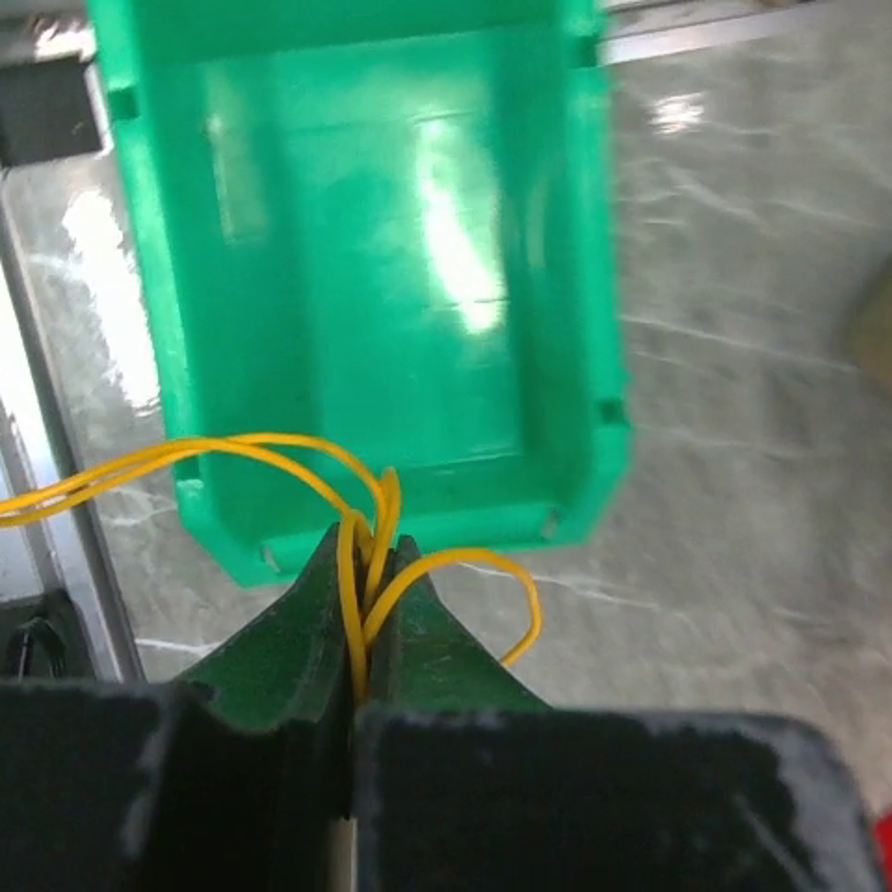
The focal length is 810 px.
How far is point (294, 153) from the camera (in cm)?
26.5
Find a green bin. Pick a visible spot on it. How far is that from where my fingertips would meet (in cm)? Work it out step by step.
Where the fingertips would meet: at (379, 545), depth ≈ 14.9 cm
Green bin: at (363, 138), depth ≈ 26.5 cm
Forward = object depth - fingertip depth = 26.5 - 14.9 = 11.6 cm
Right of the fingertips ≈ -1.0 cm
Down from the fingertips ≈ -12.1 cm
Total distance = sqrt(forward^2 + right^2 + down^2) = sqrt(11.6^2 + (-1.0)^2 + (-12.1)^2) = 16.8 cm
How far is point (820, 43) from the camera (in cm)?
26.9
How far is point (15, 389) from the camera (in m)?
0.277
